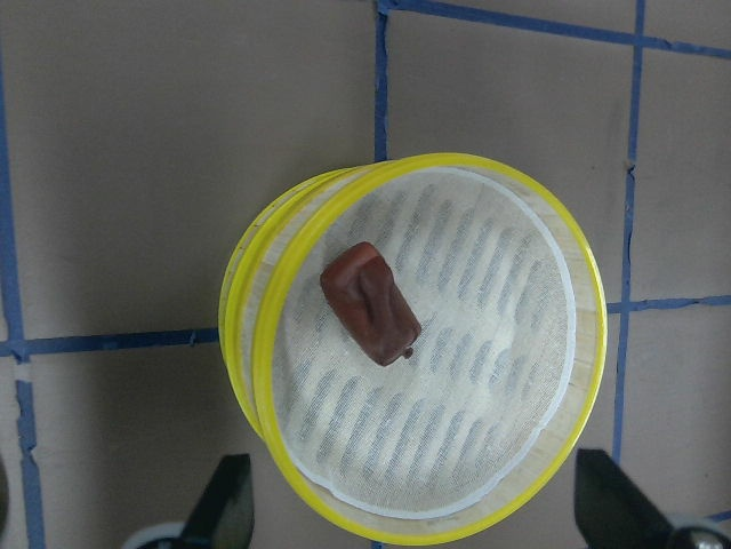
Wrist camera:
**In this picture, how far from the camera is point (624,187)? Round it.**
Depth: 48 centimetres.

**Is point (95,158) farther from the camera than point (265,374), or is it the other way around?**
Point (95,158) sits farther back.

**please estimate depth for point (77,192)
Round it.**
Roughly 33 centimetres from the viewpoint.

**Estimate the camera's range to point (435,384). Round it.**
34 centimetres, roughly.

